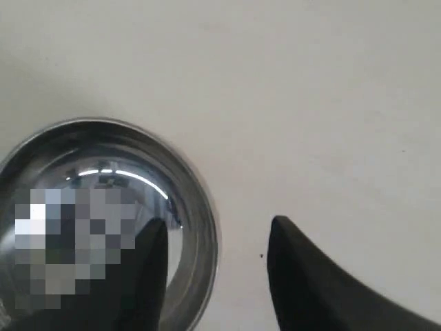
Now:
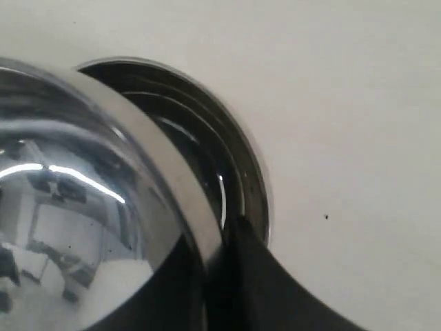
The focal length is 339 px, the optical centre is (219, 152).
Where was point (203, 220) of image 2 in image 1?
moved
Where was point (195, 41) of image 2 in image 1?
[168, 101]
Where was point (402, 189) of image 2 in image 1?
[321, 242]
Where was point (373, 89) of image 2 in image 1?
[306, 161]
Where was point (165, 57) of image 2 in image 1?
[140, 110]
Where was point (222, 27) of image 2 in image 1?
[192, 93]
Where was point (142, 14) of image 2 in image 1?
[123, 70]
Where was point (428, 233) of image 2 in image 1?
hidden
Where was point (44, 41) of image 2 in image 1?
[25, 78]
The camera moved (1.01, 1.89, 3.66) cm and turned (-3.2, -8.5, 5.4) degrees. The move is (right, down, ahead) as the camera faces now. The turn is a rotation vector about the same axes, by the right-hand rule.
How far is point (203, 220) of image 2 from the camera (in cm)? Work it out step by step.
In image 1: it moved, so can't triangulate
Depth by eye ≈ 10.5 cm
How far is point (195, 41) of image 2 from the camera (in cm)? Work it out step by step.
In image 1: (168, 101)
Lens distortion: small
Without the rotation = (168, 101) rotated by (3.2, 8.5, -5.4) degrees = (213, 85)
Shift in y = 85 - 41 = 44 px
Pixels from centre = 85 - 152 = -67 px
Depth = (focal length × move down - pixels from centre × move ahead) / shift = (339 × 1.89 - (-67) × 3.66) / 44 = (640.71 - (-245.22)) / 44 = 885.93 / 44 = 20.1 cm
